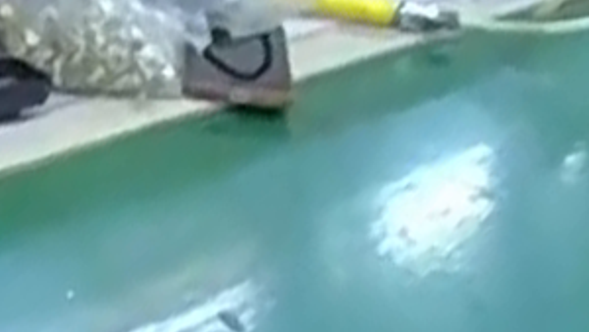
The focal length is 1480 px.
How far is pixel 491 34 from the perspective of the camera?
3.983 feet

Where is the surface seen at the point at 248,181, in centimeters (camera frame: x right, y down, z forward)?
(-3.2, 1.1, 103.5)

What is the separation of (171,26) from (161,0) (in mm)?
18

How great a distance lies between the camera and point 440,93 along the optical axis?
126.6 cm

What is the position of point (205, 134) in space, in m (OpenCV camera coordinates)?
(-0.061, -0.021, 1.013)

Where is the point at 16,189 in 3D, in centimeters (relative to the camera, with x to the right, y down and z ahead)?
(-18.5, 1.6, 98.0)

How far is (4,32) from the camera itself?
0.99m

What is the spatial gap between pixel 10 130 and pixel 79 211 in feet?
0.37

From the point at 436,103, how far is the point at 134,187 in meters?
0.36

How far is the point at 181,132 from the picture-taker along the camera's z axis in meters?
1.01

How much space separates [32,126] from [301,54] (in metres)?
0.30

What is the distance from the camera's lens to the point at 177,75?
1002mm

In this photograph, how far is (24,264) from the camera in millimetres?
986

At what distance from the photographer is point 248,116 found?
1.02m

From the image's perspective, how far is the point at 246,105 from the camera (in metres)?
1.02

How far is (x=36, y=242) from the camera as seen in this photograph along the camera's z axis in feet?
3.25

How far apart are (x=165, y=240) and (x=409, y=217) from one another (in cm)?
16.7
